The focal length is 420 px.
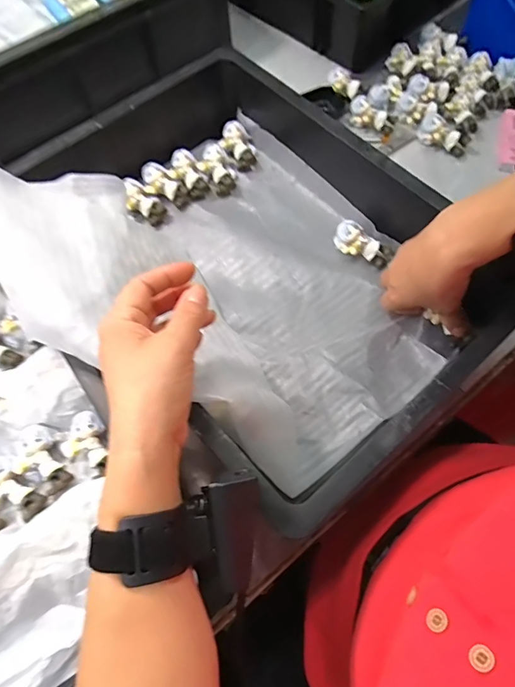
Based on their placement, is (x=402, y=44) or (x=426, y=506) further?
(x=402, y=44)

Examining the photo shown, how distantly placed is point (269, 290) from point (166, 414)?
9.83 inches

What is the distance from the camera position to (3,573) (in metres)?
0.305

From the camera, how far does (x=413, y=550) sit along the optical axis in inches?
10.86

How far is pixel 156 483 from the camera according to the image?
0.740 ft

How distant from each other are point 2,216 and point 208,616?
11.74 inches

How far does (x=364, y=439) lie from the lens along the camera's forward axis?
0.373m

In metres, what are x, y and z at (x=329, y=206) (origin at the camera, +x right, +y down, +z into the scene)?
(0.085, -0.158, 0.499)

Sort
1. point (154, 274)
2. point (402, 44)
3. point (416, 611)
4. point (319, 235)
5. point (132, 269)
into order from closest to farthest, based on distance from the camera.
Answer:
point (416, 611)
point (154, 274)
point (132, 269)
point (319, 235)
point (402, 44)

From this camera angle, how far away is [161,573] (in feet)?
0.686

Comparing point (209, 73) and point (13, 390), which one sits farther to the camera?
point (209, 73)

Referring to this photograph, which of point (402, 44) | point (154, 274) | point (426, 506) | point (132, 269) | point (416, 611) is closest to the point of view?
point (416, 611)

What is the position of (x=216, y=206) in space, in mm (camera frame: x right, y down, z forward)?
(-47, -158, 508)

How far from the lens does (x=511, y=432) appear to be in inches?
29.99

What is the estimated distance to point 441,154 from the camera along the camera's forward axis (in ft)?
1.719

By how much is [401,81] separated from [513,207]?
0.370m

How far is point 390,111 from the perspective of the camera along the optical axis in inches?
21.95

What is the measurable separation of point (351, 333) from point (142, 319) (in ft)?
0.771

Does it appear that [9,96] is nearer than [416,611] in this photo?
No

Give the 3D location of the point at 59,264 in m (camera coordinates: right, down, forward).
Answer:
(-0.147, -0.057, 0.327)

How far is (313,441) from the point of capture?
1.248 ft

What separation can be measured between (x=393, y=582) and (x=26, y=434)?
319 millimetres

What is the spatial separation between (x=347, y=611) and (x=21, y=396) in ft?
1.130
